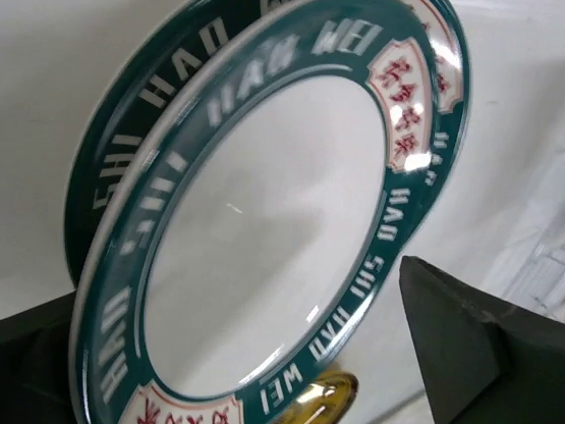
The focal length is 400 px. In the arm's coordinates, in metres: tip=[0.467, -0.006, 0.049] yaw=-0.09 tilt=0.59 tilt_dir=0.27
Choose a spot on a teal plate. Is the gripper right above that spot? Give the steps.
Teal plate: at (356, 36)
Going straight down, the gripper lands at: (249, 227)
Offset right in the picture ≈ 0.034 m
Offset up in the picture ≈ 0.073 m
Picture right, in the arm's axes = (cos(yaw), sin(yaw)) = (cos(-0.09), sin(-0.09)) = (0.996, -0.090)
Picture up, in the arm's axes = (-sin(yaw), cos(yaw)) = (0.090, 0.996)
Move = offset right × picture right + offset up × picture up = 0.034 × (0.996, -0.090) + 0.073 × (0.090, 0.996) = (0.040, 0.070) m
New position = tip + move = (0.467, -0.006) + (0.040, 0.070) = (0.507, 0.064) m
Distance to move = √(0.040² + 0.070²) = 0.081 m
Lined up (within 0.02 m)? 0.081 ≥ 0.02, so no
